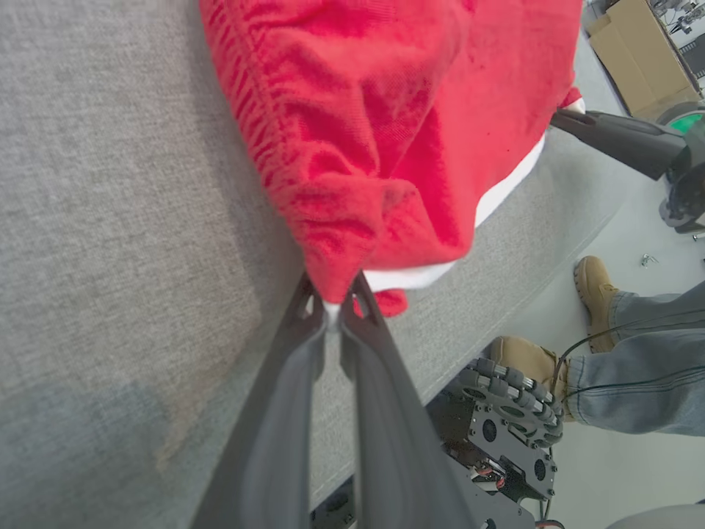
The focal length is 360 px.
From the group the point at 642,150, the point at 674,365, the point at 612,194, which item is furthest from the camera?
the point at 674,365

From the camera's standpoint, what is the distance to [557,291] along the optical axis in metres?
0.890

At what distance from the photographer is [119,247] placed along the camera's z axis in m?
0.090

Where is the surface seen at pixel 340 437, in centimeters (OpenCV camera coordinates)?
(-0.4, 6.3, 13.0)

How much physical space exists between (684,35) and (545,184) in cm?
416.9

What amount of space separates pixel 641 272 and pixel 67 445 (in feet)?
5.362

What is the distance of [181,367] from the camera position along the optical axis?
3.82 inches

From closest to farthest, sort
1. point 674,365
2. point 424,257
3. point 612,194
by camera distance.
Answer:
point 424,257 → point 612,194 → point 674,365

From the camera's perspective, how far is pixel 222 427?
0.103m

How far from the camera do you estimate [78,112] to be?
8.8 centimetres

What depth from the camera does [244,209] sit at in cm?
11.4

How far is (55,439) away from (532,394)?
0.483m

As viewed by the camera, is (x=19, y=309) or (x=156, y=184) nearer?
(x=19, y=309)

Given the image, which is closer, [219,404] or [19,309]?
[19,309]

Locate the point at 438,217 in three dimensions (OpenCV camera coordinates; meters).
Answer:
(0.031, -0.018, 0.134)

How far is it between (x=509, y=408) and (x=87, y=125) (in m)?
0.490

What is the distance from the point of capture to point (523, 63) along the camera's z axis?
187 mm

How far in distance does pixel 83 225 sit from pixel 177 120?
4.2 centimetres

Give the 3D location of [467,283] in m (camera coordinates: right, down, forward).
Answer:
(0.059, 0.010, 0.190)

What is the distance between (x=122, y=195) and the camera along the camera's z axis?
9.2 centimetres

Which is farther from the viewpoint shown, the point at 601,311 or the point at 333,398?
the point at 601,311

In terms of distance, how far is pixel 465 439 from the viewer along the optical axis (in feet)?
1.350

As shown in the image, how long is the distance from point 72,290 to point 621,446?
4.071 feet
